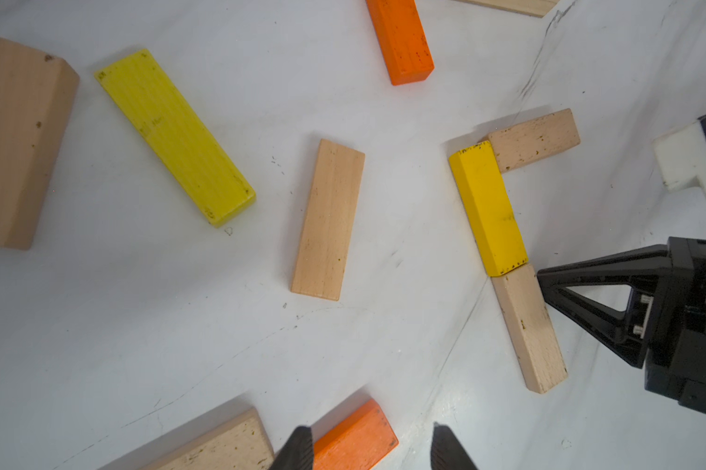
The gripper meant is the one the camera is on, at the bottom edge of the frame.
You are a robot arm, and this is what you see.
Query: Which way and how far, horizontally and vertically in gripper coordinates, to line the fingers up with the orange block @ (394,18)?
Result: right: 1.4 centimetres, up: 13.3 centimetres
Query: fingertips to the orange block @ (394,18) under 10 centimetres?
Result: nope
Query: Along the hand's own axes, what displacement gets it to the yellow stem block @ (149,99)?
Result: left: 11.5 centimetres, up: 8.8 centimetres, forward: 11.9 centimetres
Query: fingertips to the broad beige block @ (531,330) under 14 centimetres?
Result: nope
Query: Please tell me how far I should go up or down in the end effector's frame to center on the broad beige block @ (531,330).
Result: down: 5.5 centimetres
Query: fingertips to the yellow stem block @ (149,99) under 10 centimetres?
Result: nope
